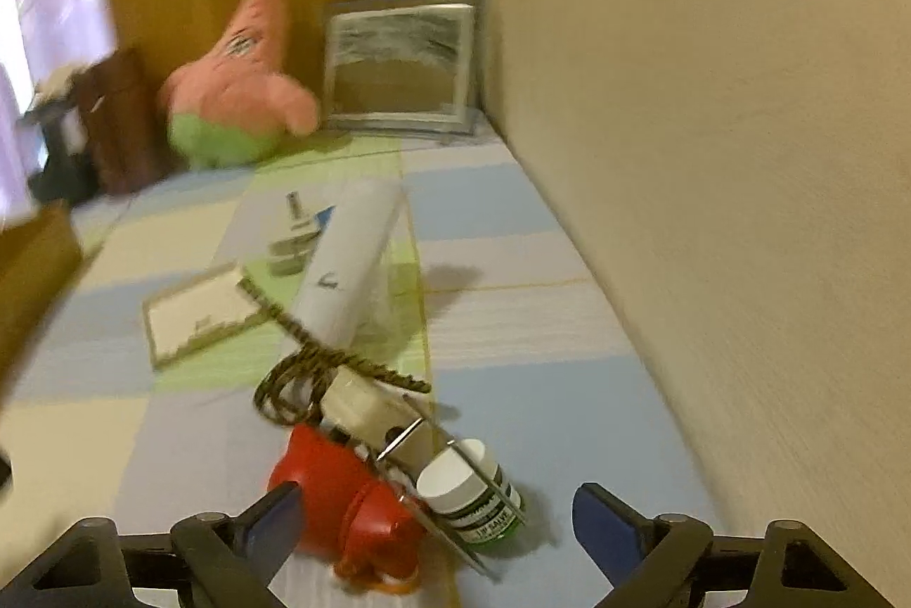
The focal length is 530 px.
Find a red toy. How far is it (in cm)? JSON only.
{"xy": [360, 523], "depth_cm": 18.0}
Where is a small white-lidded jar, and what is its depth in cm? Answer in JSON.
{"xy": [453, 492], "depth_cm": 17.9}
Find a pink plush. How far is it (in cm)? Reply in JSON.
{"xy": [227, 98], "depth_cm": 49.9}
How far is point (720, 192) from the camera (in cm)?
18.4
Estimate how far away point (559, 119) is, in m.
0.37
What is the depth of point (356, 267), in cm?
27.9
